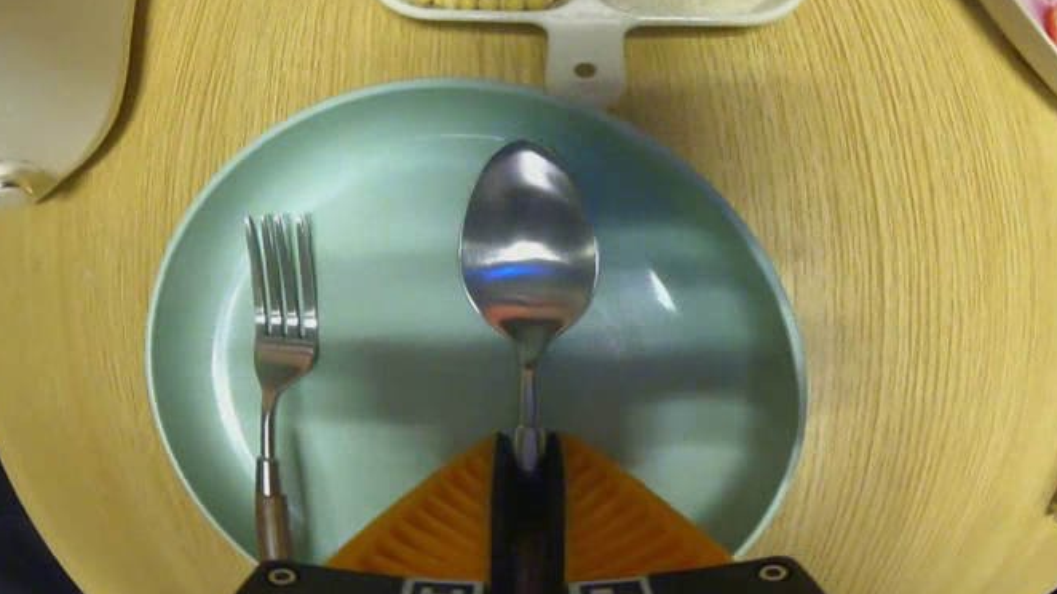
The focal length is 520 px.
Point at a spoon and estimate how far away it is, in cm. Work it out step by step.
Location: (527, 237)
Opposite edges: (484, 318), (594, 285)
Size in pixels = √((594 − 484)² + (318 − 285)²) = 115 px
Real size ≈ 3.3 cm
Distance from the camera = focal length × real size ÷ size in pixels = 520 × 3.3 ÷ 115 = 14.9 cm
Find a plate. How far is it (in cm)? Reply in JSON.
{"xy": [669, 376], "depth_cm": 15.1}
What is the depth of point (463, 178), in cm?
16.2
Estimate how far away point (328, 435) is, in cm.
16.1
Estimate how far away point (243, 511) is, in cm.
14.9
